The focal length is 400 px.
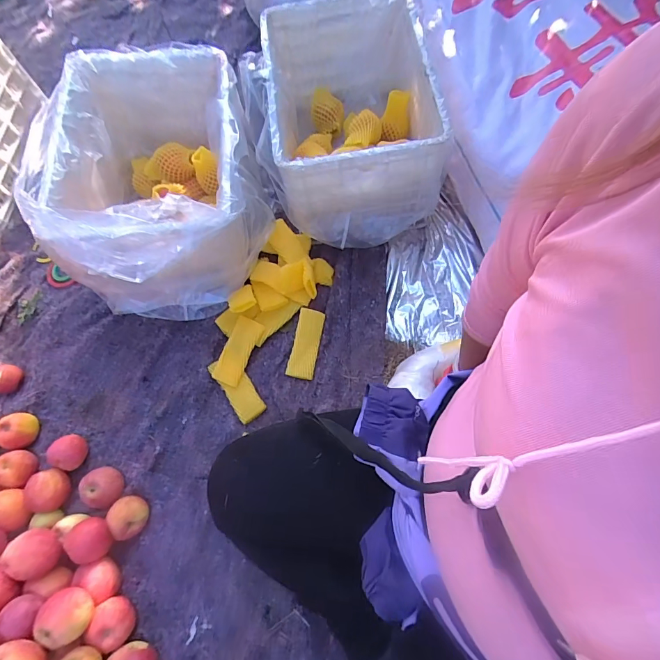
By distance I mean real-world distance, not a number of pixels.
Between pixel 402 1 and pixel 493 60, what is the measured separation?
0.292 metres

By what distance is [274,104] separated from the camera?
0.822 m

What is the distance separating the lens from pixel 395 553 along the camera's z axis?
0.470 metres

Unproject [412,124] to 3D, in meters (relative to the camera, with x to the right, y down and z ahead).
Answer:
(0.220, -0.550, 1.062)

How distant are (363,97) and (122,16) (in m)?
1.076

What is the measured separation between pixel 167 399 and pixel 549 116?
1.073m

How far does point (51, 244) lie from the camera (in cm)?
68.6

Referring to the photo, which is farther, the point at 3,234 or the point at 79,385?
the point at 3,234

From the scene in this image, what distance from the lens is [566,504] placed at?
194mm

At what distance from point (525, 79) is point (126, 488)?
4.310ft

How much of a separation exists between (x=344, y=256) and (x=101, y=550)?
2.580ft

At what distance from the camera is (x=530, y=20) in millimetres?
1090

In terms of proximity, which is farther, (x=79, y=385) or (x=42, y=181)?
(x=79, y=385)

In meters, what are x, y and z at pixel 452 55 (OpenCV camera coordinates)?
(0.328, -0.738, 1.067)

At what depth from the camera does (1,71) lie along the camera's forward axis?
1.110m

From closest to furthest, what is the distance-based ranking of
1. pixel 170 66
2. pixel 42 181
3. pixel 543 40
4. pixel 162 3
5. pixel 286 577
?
1. pixel 286 577
2. pixel 42 181
3. pixel 170 66
4. pixel 543 40
5. pixel 162 3

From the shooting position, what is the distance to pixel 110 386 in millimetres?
905

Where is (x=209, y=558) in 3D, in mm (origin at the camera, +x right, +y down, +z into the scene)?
(-238, 451, 783)

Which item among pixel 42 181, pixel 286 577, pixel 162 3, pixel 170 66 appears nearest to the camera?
pixel 286 577

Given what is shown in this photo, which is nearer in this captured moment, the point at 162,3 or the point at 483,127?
the point at 483,127

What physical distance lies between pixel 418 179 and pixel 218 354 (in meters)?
0.590

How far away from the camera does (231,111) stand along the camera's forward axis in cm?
80.7

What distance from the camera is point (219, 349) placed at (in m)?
0.921
